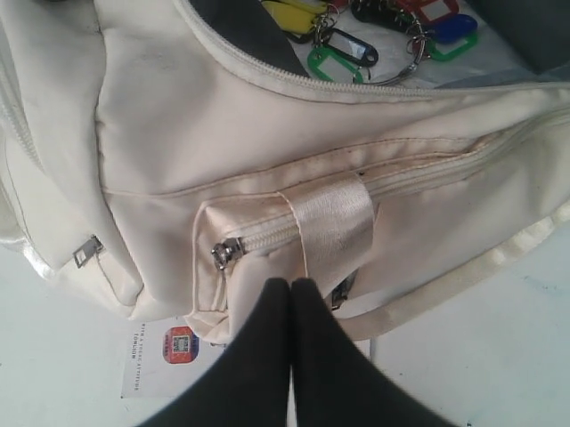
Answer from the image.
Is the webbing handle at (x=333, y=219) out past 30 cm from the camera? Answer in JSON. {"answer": false}
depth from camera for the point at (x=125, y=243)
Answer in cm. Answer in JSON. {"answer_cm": 20}
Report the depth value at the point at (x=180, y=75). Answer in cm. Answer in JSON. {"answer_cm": 17}
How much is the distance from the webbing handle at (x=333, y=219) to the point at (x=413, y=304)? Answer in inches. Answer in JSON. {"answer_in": 8}
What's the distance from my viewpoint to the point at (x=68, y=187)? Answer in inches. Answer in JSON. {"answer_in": 7}
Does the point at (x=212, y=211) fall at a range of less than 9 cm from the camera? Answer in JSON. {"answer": false}
